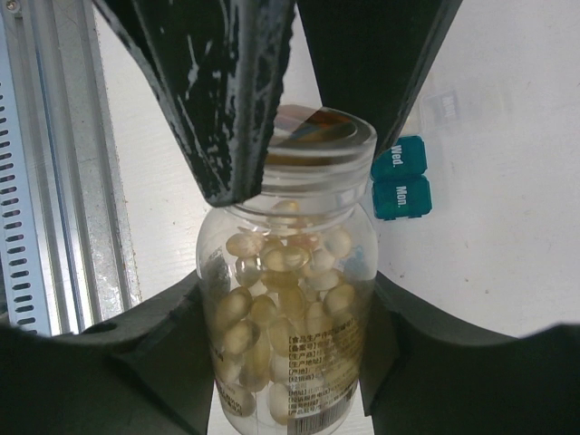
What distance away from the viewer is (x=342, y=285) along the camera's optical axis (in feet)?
0.285

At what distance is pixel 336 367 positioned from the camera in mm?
96

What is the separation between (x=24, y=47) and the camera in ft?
1.057

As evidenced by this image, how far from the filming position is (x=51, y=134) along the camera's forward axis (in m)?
0.314

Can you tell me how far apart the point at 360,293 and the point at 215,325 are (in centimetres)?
4.0

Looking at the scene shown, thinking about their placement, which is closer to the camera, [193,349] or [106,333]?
[106,333]

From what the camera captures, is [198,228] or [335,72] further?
[198,228]

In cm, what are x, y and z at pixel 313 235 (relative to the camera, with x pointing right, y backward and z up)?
(0.5, -8.1, -0.3)

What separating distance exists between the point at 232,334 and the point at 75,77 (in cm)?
32.6

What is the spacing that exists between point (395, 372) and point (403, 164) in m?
0.193

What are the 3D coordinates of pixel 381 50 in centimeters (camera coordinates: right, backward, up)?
(2.0, -7.5, 3.7)

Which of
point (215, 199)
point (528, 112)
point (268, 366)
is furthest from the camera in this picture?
point (528, 112)

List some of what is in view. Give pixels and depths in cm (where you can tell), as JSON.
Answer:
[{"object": "clear round plastic bottle", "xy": [288, 362]}, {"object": "grey metal rail", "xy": [45, 163], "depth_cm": 31.3}, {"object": "teal two-cell plastic box", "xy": [399, 178], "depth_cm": 25.2}]

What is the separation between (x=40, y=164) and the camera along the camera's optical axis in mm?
314

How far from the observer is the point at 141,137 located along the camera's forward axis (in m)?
0.300

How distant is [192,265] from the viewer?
11.40 inches

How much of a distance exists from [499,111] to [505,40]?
0.055 metres

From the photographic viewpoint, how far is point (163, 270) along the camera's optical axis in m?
0.292
